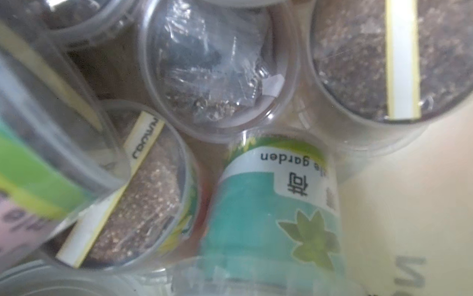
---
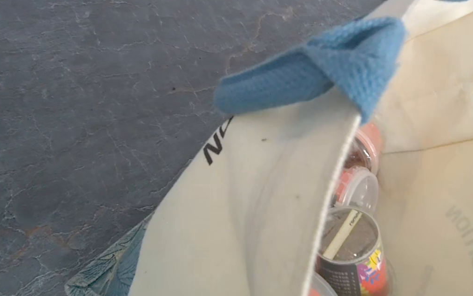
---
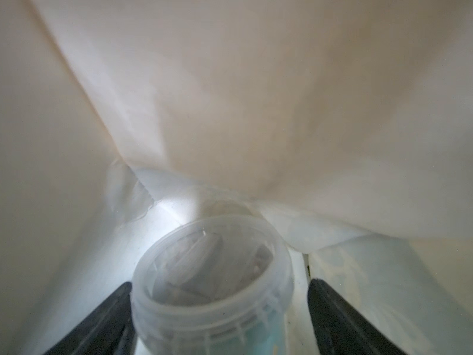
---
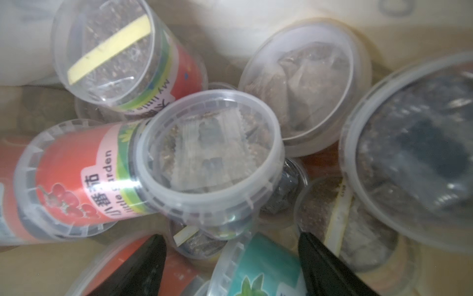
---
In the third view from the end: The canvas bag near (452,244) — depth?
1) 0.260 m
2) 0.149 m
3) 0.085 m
1

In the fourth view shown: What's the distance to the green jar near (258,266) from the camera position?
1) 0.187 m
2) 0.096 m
2

